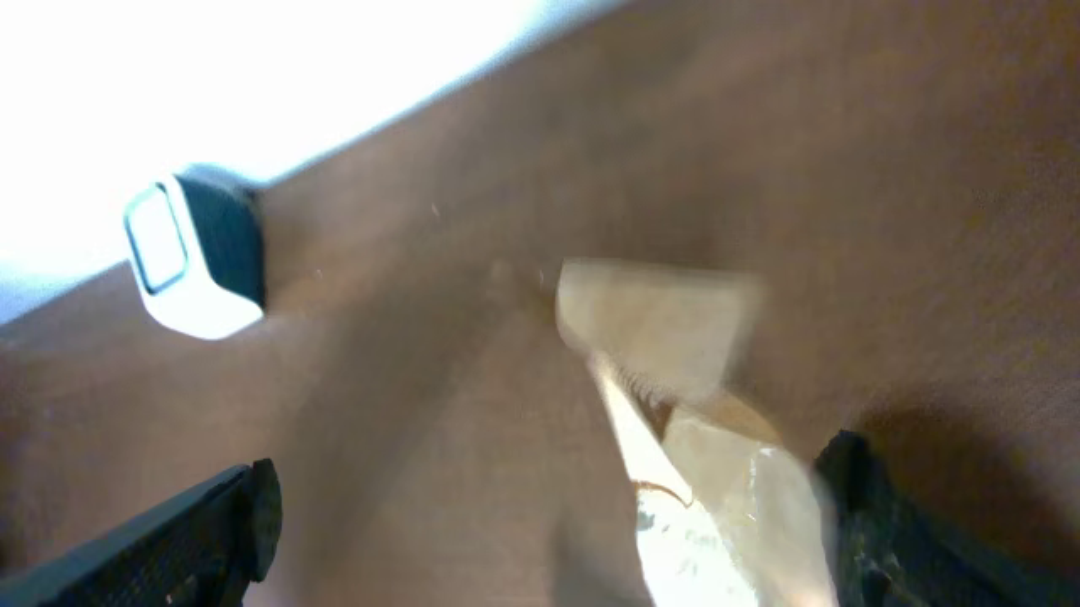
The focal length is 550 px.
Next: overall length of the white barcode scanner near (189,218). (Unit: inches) I'd guess 6 in.
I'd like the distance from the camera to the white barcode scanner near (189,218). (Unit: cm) I'd say 44 cm.
